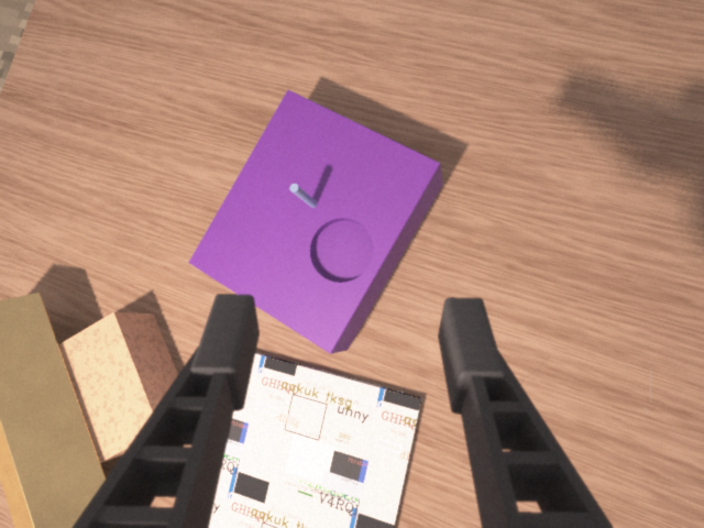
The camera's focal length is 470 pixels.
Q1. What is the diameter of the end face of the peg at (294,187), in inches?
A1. 0.2 inches

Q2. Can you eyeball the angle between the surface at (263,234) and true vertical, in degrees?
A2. 90 degrees

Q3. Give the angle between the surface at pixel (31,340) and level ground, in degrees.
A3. 55 degrees

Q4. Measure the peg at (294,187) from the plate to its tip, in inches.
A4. 1.5 inches

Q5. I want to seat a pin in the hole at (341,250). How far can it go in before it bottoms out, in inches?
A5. 0.3 inches

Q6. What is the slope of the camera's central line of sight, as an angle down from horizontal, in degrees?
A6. 75 degrees

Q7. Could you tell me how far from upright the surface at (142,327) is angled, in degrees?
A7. 0 degrees

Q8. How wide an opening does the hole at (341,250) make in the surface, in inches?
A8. 1.7 inches

